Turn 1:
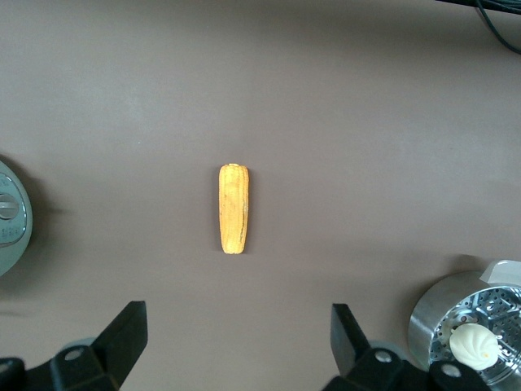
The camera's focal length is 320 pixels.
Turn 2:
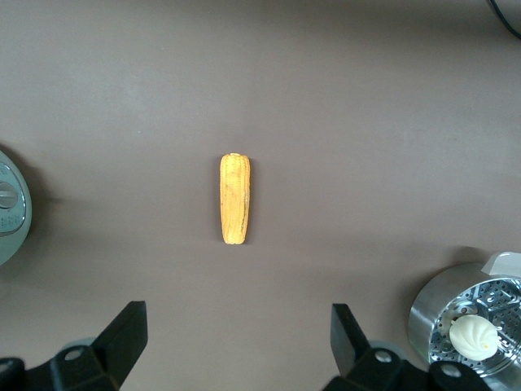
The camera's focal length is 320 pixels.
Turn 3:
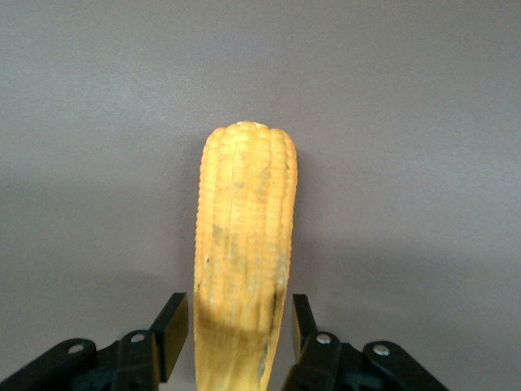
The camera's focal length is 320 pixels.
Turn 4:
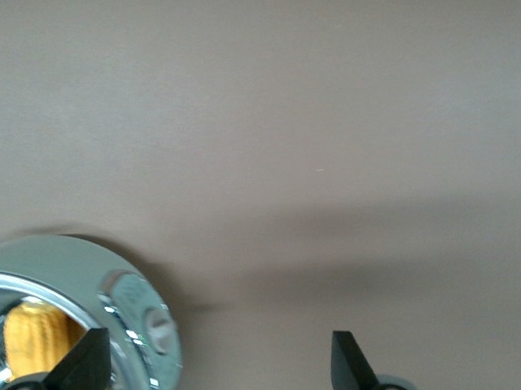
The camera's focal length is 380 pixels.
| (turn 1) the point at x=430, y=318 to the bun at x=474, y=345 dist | 0.10 metres |
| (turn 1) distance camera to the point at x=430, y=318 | 0.54 metres |
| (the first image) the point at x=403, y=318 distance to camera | 0.60 metres |
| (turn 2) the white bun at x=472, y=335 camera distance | 0.55 metres |
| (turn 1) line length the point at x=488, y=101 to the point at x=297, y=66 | 0.35 metres |
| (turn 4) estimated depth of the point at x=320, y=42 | 0.39 metres |
